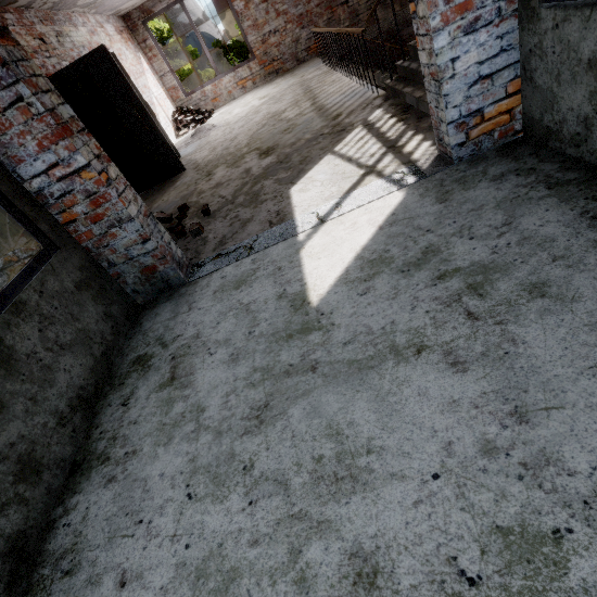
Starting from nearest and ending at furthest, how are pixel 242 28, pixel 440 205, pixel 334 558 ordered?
1. pixel 334 558
2. pixel 440 205
3. pixel 242 28

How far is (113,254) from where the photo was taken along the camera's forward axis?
284cm

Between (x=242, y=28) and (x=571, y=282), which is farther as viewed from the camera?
(x=242, y=28)

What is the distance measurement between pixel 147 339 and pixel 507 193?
8.91 ft

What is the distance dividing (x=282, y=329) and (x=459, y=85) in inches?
79.4

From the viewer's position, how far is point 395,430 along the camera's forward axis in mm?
1417

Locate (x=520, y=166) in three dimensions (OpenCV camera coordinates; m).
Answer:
(1.47, -0.88, 2.28)

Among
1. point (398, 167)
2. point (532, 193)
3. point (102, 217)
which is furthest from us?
point (398, 167)

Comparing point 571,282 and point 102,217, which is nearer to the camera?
point 571,282

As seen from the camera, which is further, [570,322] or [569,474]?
[570,322]

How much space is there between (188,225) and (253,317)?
2.34 m

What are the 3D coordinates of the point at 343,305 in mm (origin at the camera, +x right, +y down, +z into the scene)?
(263, 37, 2049)

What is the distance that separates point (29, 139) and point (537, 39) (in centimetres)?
326

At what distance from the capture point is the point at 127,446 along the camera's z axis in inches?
77.8

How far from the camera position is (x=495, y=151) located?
2534 millimetres

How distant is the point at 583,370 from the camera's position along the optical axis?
1.28m

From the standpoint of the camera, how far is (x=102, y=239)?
2.75m

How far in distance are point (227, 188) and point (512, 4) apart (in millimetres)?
3405

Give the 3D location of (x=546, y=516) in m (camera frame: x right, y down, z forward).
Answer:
(0.73, 0.64, 1.06)

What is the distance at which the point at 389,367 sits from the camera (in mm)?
1630

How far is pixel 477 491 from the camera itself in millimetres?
1169

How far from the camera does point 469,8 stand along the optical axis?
6.63ft

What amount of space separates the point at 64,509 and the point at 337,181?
10.1ft
